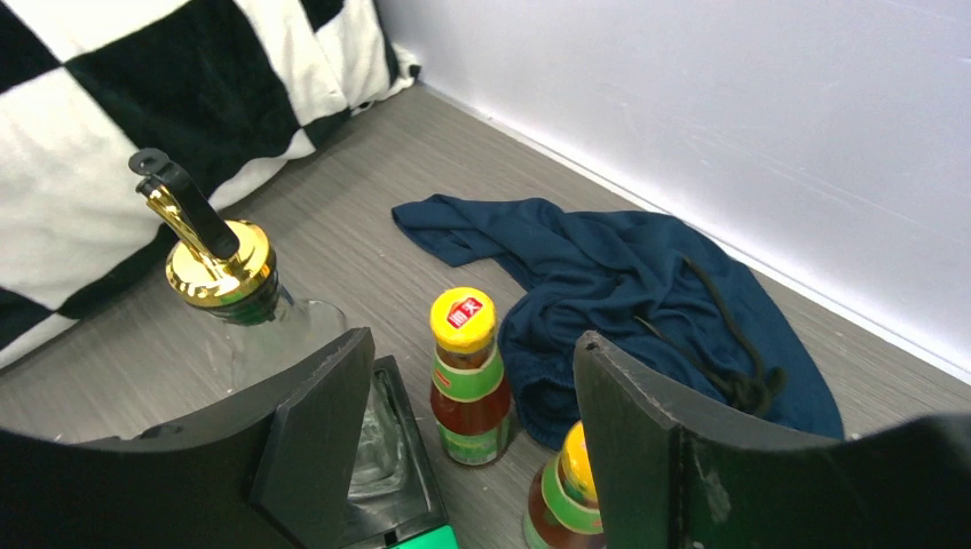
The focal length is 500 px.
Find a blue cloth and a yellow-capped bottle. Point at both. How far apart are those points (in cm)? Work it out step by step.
Blue cloth: pixel (594, 262), depth ≈ 44.6 cm
Yellow-capped bottle: pixel (470, 386), depth ≈ 27.0 cm
Difference in the image plane ≈ 13.1 cm
Depth difference = 44.6 - 27.0 = 17.6 cm
Straight-line distance = √(difference in the image plane² + depth difference²) = √(13.1² + 17.6²) = 21.9 cm
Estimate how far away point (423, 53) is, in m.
0.66
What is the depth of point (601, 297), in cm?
42.7
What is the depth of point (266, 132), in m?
0.49
